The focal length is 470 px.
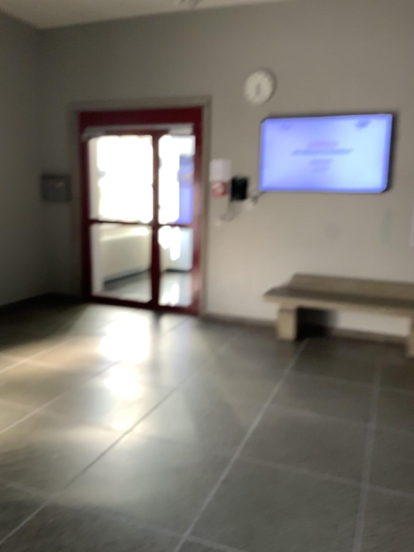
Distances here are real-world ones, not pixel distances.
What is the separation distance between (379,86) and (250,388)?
3094 millimetres

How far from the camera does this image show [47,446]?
2648 mm

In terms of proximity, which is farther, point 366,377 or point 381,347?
point 381,347

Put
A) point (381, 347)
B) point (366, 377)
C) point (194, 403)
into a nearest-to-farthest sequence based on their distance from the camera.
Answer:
point (194, 403) < point (366, 377) < point (381, 347)

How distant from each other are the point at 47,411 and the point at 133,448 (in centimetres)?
76

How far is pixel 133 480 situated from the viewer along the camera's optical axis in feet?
7.69

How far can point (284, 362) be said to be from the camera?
4066 mm

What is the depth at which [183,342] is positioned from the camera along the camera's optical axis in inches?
179

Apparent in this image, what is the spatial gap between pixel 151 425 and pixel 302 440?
0.92m

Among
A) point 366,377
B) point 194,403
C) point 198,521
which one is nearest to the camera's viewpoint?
point 198,521

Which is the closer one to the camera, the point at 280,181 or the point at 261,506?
the point at 261,506

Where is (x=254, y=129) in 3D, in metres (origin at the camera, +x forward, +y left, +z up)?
(5.00, -0.50, 1.54)

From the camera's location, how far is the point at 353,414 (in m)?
3.08

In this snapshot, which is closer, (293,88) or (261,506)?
(261,506)

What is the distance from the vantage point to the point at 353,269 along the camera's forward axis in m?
4.80

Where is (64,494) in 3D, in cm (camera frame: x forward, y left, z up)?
(224, 68, -105)

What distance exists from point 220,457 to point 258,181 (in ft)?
10.4

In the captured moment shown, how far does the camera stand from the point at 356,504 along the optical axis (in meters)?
2.18

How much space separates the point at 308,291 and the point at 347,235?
69 centimetres

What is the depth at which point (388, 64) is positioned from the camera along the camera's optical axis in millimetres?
4395

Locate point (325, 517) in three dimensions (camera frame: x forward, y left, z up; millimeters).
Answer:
(2096, -526, -1087)

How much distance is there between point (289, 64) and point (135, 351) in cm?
323

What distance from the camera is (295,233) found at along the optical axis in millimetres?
4980
